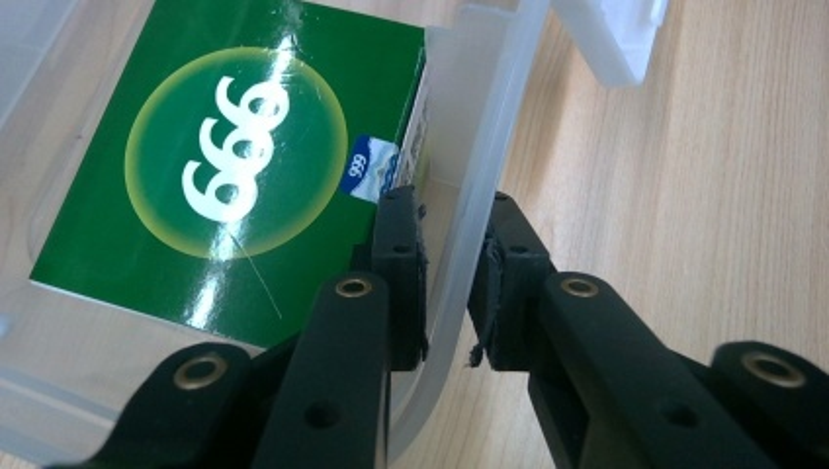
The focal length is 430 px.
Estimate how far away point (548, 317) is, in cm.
7.4
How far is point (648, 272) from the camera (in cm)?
17.1
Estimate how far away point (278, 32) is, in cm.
10.8
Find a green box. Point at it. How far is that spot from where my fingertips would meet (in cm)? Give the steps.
Where the fingertips would meet: pixel (433, 216), depth ≈ 10.8 cm
Green box: pixel (218, 213), depth ≈ 9.9 cm
Forward = object depth − fingertip depth = 9.9 − 10.8 = -0.9 cm
Right of the fingertips ≈ -5.1 cm
Down from the fingertips ≈ 0.0 cm
Total distance = √(forward² + right² + down²) = √((-0.9)² + (-5.1)² + 0.0²) = 5.2 cm
